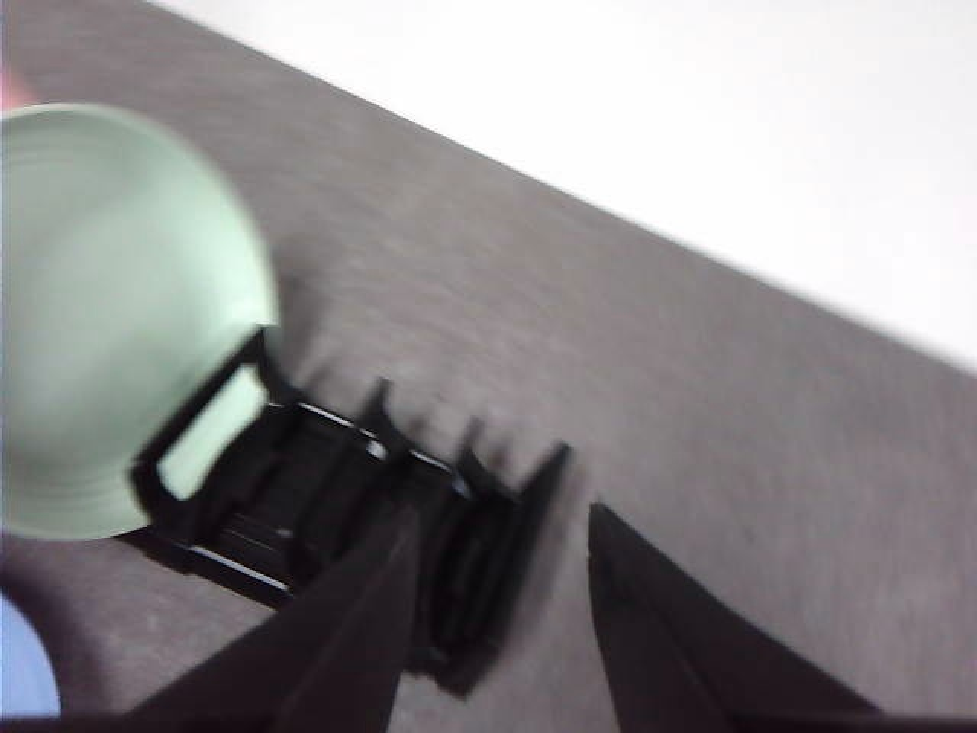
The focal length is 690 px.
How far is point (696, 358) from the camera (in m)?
0.56
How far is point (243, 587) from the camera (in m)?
0.35
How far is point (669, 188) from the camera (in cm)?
62.3
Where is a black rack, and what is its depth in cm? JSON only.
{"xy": [238, 535], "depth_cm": 36.5}
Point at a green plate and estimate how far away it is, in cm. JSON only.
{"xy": [138, 274], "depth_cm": 37.1}
